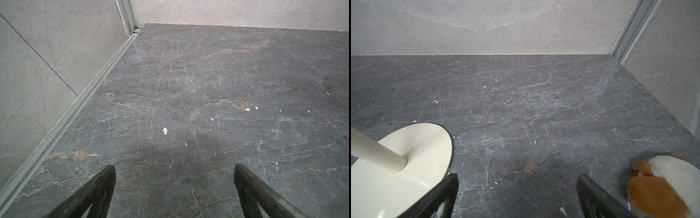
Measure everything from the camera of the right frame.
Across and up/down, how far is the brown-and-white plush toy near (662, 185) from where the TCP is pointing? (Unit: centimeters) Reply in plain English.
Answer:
For a straight-on approach to the brown-and-white plush toy near (662, 185), shift the end effector 16 cm right and 4 cm down.
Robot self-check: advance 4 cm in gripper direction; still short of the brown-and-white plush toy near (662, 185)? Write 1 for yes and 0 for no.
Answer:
0
